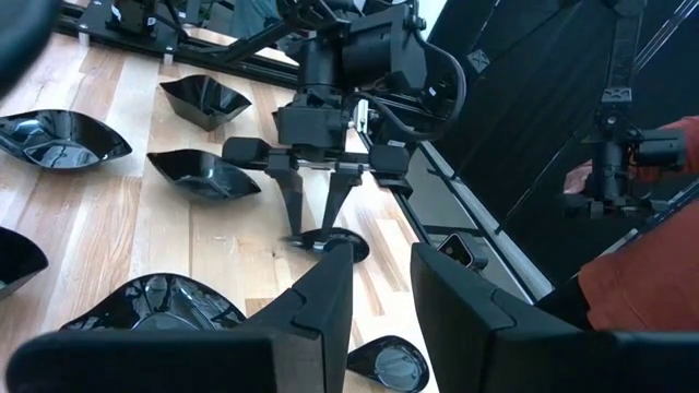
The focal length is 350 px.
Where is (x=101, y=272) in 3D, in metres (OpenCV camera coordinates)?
(-0.193, 0.056, 0.270)

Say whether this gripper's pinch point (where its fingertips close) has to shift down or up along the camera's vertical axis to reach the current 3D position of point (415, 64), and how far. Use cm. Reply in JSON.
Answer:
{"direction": "up", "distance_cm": 14.8}

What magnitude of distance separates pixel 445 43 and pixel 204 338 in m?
3.10

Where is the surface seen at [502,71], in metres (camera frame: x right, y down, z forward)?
(0.978, -0.832, 2.275)

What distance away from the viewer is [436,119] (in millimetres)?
809

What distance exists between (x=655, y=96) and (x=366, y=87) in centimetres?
183.5

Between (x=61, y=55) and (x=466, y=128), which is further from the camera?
(x=466, y=128)

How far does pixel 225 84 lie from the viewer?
574 mm

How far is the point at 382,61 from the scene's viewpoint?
1.076ft

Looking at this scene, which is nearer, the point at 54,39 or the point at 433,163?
the point at 54,39

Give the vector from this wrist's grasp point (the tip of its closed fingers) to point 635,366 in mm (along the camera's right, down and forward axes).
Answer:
(19, -2, -74)

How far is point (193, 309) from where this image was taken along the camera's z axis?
242 mm

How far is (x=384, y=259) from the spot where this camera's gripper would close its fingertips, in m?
0.31

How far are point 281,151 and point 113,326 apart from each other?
0.663 ft

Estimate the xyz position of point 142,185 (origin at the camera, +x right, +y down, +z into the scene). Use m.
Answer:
(-0.209, -0.015, 0.351)

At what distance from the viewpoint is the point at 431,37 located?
2.91 m

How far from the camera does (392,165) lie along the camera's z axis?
0.34 metres

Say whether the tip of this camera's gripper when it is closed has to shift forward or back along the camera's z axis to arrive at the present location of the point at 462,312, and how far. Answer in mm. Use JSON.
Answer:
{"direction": "back", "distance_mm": 41}

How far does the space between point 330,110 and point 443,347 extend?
251 millimetres

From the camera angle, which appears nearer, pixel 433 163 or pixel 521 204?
pixel 521 204

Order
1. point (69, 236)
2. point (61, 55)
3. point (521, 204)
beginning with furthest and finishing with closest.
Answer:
1. point (521, 204)
2. point (61, 55)
3. point (69, 236)

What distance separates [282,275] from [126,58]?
0.43 metres

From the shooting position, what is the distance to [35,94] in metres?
0.39

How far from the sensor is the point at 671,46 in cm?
152.2

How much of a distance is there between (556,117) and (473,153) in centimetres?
60.3

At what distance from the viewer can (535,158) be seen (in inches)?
81.47

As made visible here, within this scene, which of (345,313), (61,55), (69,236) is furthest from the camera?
(61,55)
